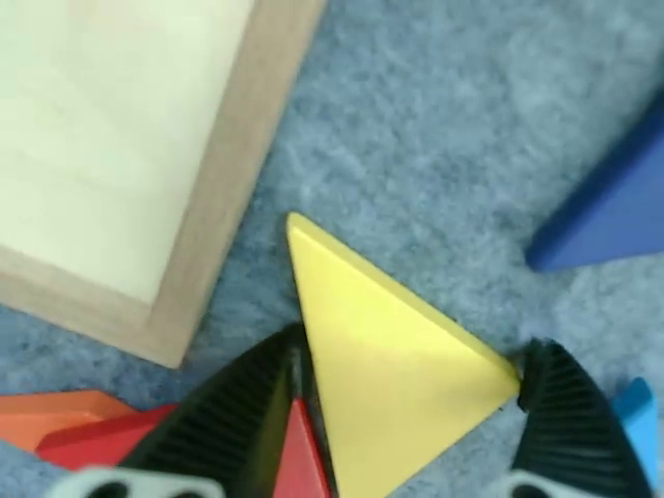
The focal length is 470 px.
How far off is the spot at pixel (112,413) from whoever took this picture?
12.6 centimeters
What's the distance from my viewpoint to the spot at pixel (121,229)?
10.2 centimeters
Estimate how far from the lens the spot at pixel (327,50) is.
8.5 centimeters
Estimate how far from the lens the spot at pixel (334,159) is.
9.4 centimeters
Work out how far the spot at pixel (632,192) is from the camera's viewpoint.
8.4 centimeters
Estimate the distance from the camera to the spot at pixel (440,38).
8.2 centimeters
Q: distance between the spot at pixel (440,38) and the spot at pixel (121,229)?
7.5 centimeters
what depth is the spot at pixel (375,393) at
10.9 centimeters
